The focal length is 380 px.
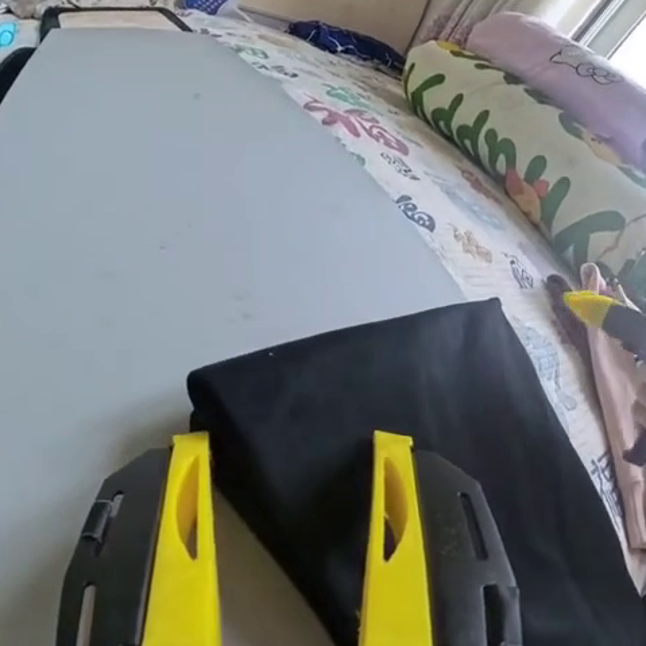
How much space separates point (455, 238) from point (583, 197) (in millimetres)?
628

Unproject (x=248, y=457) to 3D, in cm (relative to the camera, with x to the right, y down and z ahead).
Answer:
(-3.8, 6.9, 18.4)

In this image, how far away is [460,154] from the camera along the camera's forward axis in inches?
51.07

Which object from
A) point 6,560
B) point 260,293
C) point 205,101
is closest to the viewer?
point 6,560

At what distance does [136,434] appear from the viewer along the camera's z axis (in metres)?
0.209

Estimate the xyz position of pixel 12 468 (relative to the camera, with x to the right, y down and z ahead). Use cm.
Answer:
(-17.9, 7.2, 16.0)

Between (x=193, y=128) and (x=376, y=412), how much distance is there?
0.518m

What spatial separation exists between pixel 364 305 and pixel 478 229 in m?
0.497

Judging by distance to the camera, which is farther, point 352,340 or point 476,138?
point 476,138

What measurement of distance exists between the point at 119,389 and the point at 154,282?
10.7 centimetres

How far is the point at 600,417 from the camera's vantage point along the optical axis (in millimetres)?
549

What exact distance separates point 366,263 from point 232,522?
0.332 m

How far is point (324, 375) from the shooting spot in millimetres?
241

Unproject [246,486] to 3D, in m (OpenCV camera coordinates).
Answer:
(-0.041, 0.086, 0.185)

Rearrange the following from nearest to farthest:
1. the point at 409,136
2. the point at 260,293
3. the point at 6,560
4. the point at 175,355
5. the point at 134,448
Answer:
the point at 6,560 → the point at 134,448 → the point at 175,355 → the point at 260,293 → the point at 409,136

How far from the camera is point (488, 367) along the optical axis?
13.32 inches

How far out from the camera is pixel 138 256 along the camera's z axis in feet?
1.021

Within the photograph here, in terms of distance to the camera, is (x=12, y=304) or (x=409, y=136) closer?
(x=12, y=304)

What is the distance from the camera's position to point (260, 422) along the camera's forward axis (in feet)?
0.652

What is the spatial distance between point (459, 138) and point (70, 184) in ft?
4.399

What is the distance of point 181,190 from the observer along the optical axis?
405mm

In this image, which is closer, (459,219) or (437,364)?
(437,364)

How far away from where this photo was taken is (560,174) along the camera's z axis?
1002 mm
